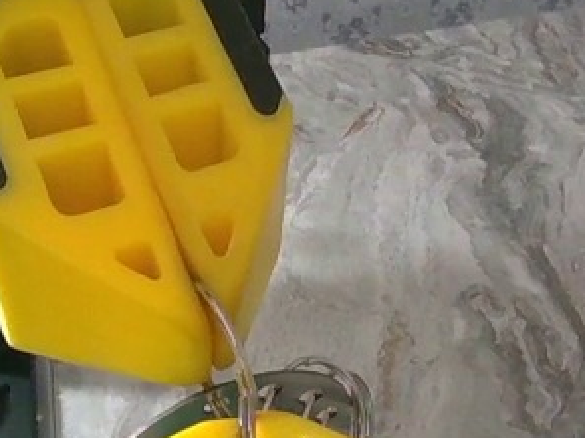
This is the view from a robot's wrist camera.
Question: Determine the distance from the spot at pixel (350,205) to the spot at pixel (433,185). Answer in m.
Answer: ~0.067 meters

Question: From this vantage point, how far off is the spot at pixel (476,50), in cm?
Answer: ~71.5 centimeters

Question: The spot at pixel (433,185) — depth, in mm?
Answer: ~589 millimeters

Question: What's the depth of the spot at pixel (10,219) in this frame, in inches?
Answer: ~4.0 inches

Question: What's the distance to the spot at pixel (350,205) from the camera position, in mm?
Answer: ~573 millimeters

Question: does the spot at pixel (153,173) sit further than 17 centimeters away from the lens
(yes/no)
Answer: no

